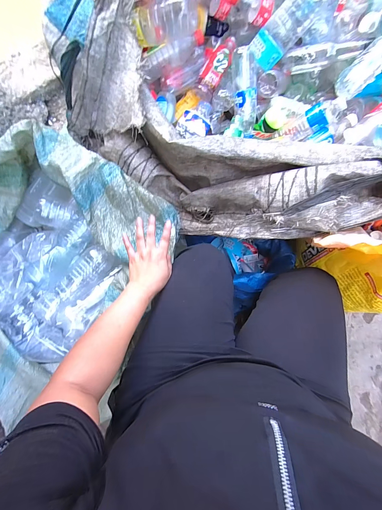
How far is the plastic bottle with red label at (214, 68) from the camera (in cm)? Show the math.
Opposite edges: (228, 37), (210, 94)
Real size ≈ 15.9 cm
Size in pixels = √((228 − 210)² + (94 − 37)²) = 60 px
Focal length ≈ 240 px
Depth = focal length × real size ÷ size in pixels = 240 × 15.9 ÷ 60 = 63.6 cm
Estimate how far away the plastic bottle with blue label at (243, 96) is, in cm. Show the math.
Opposite edges: (243, 46), (247, 132)
Real size ≈ 23.9 cm
Size in pixels = √((247 − 243)² + (132 − 46)²) = 86 px
Depth = focal length × real size ÷ size in pixels = 240 × 23.9 ÷ 86 = 66.7 cm
